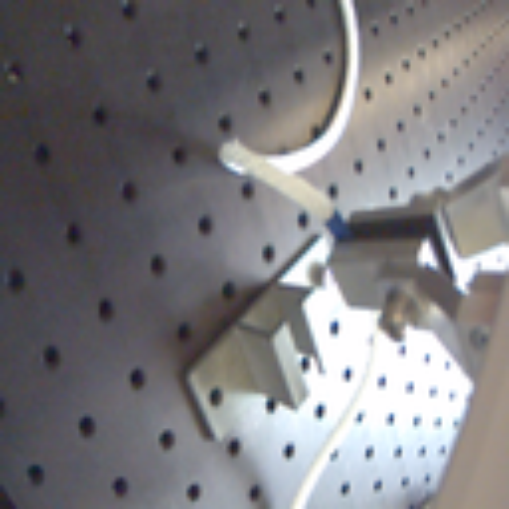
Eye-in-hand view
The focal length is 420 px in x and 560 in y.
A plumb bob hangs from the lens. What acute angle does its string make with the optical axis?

around 36 degrees

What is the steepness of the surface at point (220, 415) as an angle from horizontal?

around 2 degrees

